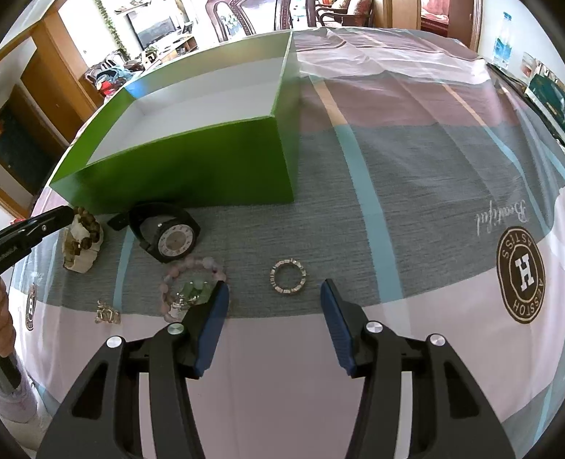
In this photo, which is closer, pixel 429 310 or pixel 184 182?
pixel 429 310

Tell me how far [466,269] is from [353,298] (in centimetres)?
8.5

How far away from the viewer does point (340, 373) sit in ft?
0.336

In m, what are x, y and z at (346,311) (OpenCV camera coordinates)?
(0.028, 0.035, 0.089)

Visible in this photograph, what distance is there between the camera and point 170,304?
137 mm

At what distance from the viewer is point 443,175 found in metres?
0.148

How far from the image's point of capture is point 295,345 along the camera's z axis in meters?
0.114

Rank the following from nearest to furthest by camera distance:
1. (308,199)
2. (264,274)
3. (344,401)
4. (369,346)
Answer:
1. (369,346)
2. (344,401)
3. (264,274)
4. (308,199)

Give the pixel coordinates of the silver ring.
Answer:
[289, 277]

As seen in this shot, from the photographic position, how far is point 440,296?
4.32 inches

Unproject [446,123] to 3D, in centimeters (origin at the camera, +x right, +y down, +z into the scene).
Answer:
(18.1, -11.6, 17.5)

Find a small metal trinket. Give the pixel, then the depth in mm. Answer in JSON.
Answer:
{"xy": [107, 312], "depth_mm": 129}

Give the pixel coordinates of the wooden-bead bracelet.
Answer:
[91,224]

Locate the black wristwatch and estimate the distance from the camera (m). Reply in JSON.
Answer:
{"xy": [171, 238], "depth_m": 0.137}

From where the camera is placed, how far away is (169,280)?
0.479 ft

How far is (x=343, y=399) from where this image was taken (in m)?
0.094

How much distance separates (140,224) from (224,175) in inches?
4.19

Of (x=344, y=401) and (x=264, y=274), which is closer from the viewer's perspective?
(x=344, y=401)

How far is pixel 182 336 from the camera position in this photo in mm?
66

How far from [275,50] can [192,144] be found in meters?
0.200

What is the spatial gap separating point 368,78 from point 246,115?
0.572ft

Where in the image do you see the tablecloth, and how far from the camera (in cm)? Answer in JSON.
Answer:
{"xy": [425, 196], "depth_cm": 14.3}
